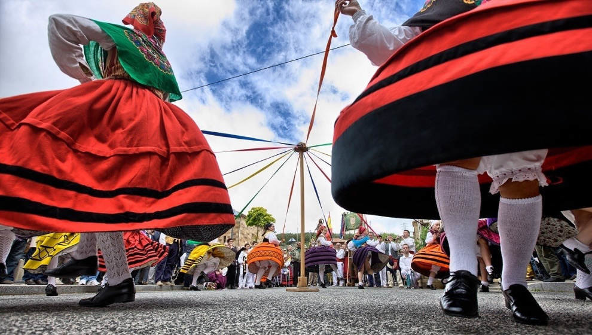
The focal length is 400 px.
Question: Find the true width of the black leather shoe at pixel (112, 295). I need it in m.
Answer: ~0.1 m.

Question: What is the direct line distance between the green embroidered scarf at pixel (135, 59) and the black leather shoe at pixel (112, 295) in m?
Answer: ~1.2 m.

Question: What would a ruler say the black leather shoe at pixel (112, 295) is, lengthwise in m?
Answer: ~0.3 m.

